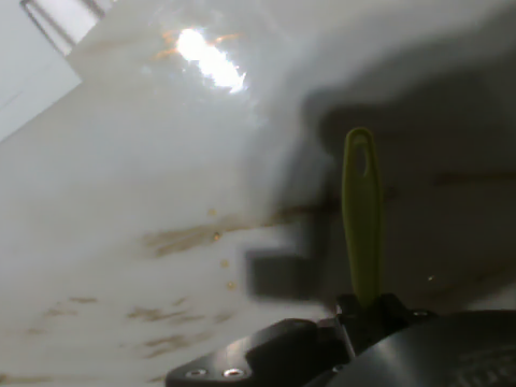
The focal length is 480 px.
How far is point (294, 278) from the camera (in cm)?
25.6
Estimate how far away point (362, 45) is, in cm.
23.3
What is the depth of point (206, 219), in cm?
24.7
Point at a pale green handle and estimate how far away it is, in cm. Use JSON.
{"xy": [361, 187], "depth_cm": 20.8}
